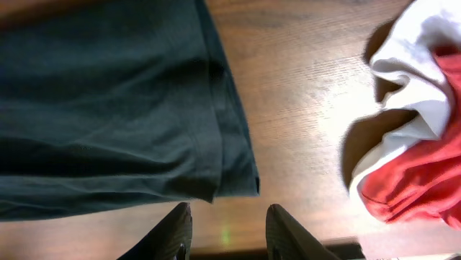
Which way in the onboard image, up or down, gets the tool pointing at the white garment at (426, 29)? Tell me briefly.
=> Up, in its own frame.
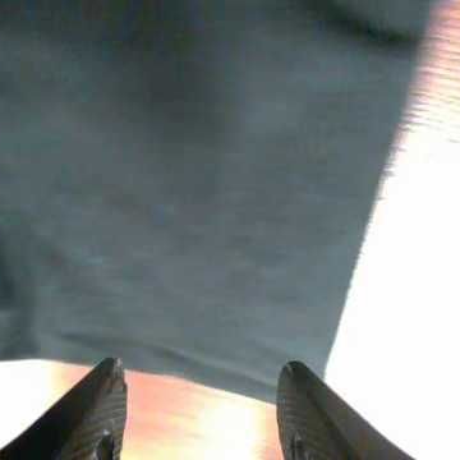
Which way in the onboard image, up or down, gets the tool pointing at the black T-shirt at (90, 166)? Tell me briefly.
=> Up, in its own frame.
